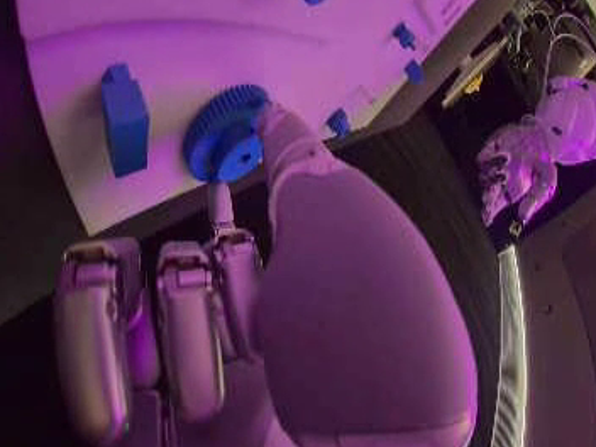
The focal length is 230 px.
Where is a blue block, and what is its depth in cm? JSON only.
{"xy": [122, 119], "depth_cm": 5.5}
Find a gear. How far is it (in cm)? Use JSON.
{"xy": [229, 137], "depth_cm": 11.9}
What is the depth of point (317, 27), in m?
0.101
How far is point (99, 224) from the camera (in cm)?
11.4
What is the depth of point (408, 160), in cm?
130.9
